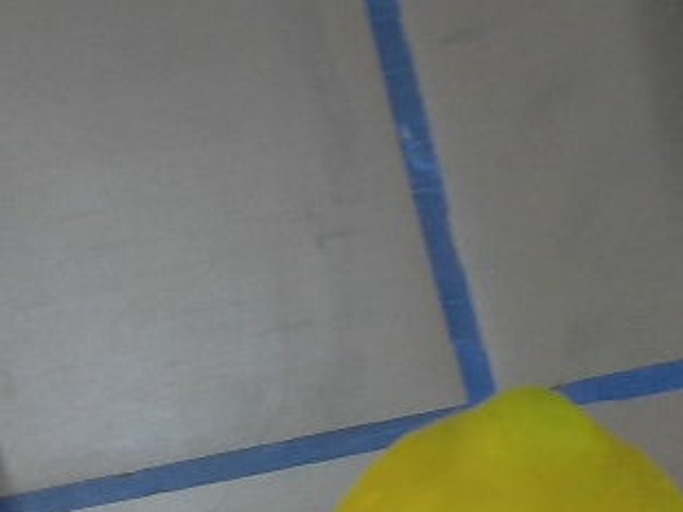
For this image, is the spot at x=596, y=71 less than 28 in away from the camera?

Yes.

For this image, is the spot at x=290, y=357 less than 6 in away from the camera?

No.

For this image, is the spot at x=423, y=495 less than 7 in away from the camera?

Yes.

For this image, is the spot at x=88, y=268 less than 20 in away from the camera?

Yes.

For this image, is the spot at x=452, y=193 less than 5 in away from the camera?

No.

